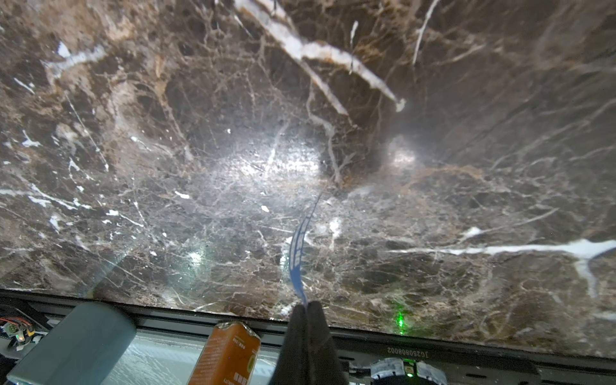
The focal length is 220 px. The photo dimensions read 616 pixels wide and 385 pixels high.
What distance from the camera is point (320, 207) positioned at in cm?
13.1

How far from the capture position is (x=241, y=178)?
13.0 cm

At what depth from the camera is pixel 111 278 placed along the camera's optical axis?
22.8 cm

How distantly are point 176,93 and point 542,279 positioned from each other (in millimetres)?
232

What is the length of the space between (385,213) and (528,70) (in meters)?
0.08

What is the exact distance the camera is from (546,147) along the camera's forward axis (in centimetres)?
9.3

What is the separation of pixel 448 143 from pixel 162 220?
19.0 centimetres

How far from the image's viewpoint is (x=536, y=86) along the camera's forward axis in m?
0.08

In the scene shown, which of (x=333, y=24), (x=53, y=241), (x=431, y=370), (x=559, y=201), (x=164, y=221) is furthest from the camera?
(x=53, y=241)

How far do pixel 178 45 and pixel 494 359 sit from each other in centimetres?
30.4

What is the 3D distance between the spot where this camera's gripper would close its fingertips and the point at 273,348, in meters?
0.19

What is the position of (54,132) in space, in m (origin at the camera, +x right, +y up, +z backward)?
(-0.160, 0.034, -0.136)

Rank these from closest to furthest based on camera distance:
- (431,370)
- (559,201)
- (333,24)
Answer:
1. (333,24)
2. (559,201)
3. (431,370)

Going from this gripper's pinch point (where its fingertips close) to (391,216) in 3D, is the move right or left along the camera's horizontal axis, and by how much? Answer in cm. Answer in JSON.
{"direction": "right", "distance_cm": 4.9}

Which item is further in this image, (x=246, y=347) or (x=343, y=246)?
(x=246, y=347)

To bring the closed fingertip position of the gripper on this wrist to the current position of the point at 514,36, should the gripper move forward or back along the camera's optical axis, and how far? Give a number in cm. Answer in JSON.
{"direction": "back", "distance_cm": 1.9}

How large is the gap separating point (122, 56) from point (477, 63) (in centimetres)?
15.6

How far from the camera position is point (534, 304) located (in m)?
0.14

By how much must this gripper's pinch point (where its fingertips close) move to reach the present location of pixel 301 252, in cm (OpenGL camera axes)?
(-0.4, 0.9, -6.1)

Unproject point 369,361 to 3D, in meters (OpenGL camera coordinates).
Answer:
(0.060, -0.151, -0.205)

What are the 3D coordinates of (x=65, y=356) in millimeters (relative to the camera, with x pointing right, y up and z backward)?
(-242, -155, -216)

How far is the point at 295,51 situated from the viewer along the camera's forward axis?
0.297ft

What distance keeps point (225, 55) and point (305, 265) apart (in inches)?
5.20

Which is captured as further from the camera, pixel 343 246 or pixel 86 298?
pixel 86 298

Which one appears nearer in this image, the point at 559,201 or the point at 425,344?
the point at 559,201

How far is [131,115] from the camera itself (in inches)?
4.71

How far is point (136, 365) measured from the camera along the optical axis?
0.37 m
